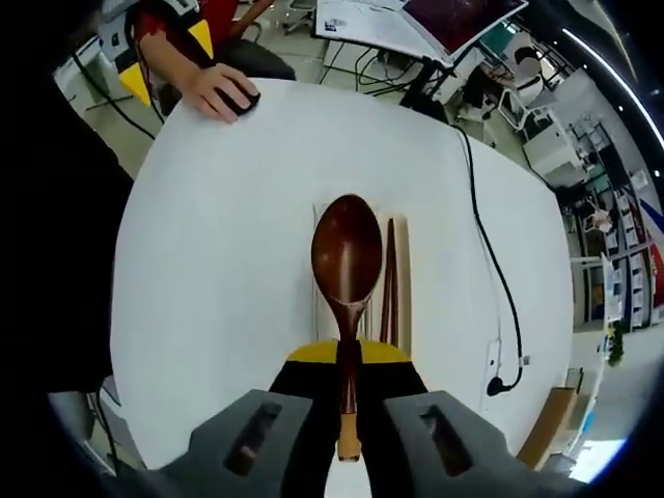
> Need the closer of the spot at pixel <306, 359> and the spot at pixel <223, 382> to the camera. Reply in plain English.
Of the spot at pixel <306, 359> and the spot at pixel <223, 382>, the lower depth value goes to the spot at pixel <306, 359>.
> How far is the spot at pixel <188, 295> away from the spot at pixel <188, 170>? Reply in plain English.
The estimated distance from the spot at pixel <188, 170> to the spot at pixel <188, 295> is 16.1 cm.
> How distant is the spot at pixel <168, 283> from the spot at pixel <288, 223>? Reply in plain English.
The 3D distance between the spot at pixel <288, 223> and the spot at pixel <168, 283> comes to 16.4 cm.
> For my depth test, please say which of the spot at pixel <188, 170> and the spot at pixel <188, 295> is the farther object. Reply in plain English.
Of the spot at pixel <188, 170> and the spot at pixel <188, 295>, the camera is farther from the spot at pixel <188, 170>.
